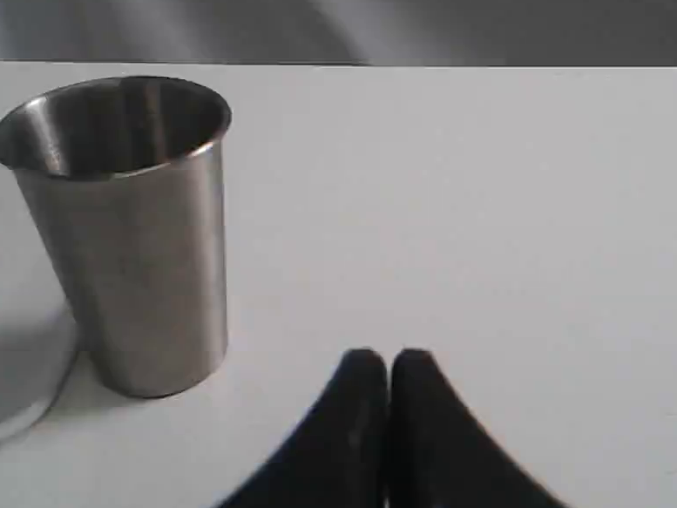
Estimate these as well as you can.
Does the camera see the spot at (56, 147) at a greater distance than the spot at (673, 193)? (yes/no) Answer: No
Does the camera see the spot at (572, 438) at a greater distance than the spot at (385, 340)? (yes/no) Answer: No
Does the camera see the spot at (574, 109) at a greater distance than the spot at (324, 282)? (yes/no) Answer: Yes
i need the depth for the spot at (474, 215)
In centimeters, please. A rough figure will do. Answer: 49
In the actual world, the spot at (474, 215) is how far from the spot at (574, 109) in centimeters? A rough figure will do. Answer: 20
